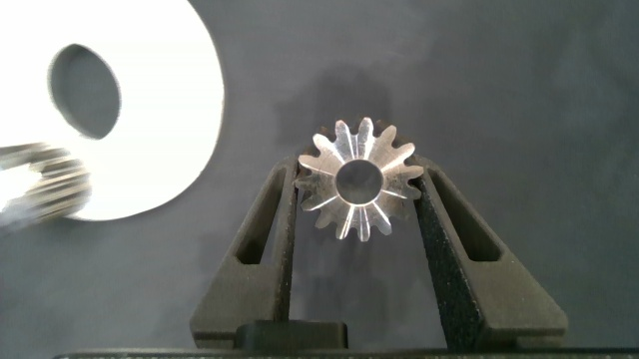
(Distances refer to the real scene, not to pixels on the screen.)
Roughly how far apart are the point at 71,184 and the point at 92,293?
0.08 m

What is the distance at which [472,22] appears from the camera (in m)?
0.16

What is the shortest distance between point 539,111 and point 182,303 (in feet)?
0.77

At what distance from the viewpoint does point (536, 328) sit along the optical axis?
0.204ft

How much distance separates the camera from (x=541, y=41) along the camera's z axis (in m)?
0.16

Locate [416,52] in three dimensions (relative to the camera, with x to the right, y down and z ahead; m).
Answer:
(0.047, -0.064, 0.163)

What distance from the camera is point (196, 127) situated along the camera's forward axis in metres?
0.17

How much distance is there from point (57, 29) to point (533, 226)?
27.3 centimetres

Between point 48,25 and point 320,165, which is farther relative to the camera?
point 48,25

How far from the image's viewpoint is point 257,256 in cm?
8.6

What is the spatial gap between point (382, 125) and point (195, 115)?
0.11 m

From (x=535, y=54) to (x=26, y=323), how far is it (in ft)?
1.13

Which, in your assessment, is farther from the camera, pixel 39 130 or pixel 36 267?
pixel 36 267

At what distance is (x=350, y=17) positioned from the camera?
0.16 m

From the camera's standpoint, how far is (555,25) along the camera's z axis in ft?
0.52

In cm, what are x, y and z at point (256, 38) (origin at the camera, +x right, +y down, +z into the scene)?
(-3.5, -7.3, 16.5)

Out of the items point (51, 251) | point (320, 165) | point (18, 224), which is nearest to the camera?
point (320, 165)

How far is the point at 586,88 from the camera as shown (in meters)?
0.16

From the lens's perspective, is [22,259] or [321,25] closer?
[321,25]

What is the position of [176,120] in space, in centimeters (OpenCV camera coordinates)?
(-7.8, -3.2, 17.0)

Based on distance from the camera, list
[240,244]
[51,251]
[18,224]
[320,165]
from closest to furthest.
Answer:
1. [240,244]
2. [320,165]
3. [18,224]
4. [51,251]

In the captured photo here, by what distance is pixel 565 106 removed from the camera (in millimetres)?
165

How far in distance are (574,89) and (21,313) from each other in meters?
0.35
